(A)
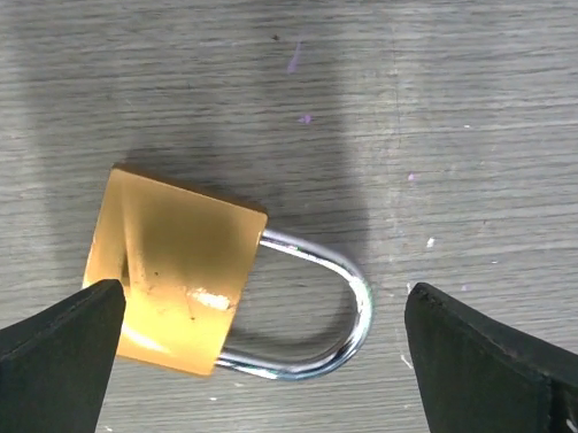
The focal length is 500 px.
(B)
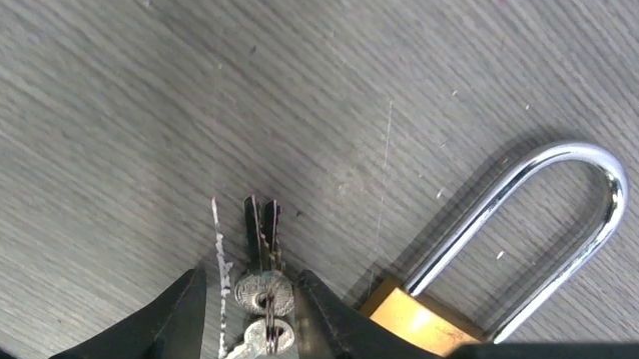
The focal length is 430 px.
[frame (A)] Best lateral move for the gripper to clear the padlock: right.
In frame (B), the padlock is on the right.
